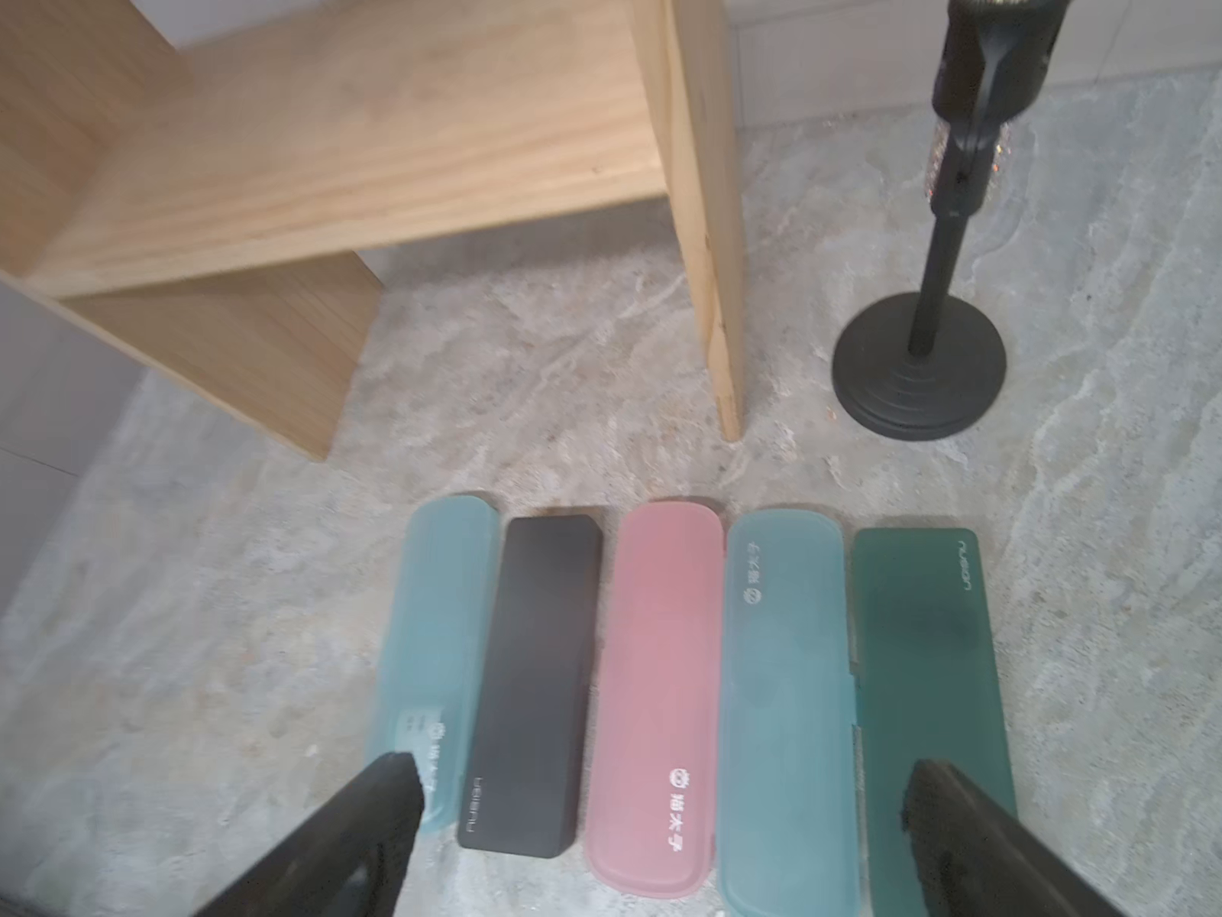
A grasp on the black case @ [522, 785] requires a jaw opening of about 74 mm.
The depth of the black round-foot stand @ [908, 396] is 353 mm.
